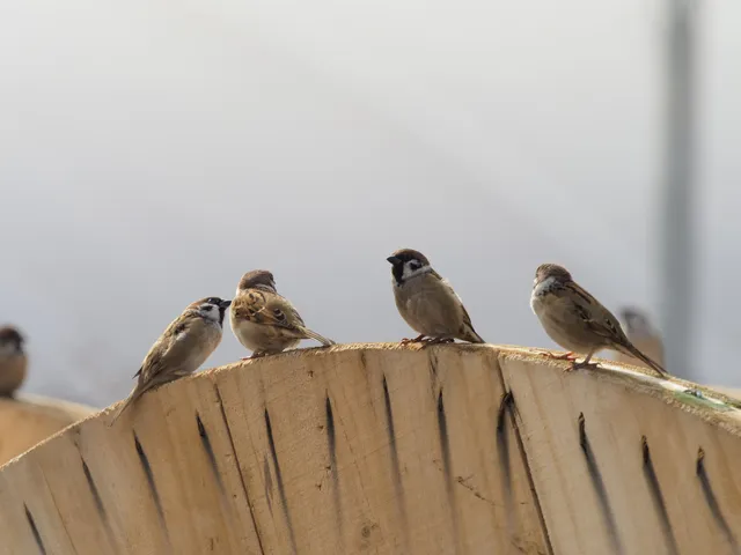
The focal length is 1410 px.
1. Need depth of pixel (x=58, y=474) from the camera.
950 mm
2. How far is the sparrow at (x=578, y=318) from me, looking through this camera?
1086 mm
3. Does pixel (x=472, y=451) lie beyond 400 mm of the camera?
Yes
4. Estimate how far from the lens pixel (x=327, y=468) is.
882 mm
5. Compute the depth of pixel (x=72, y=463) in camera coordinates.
947 mm
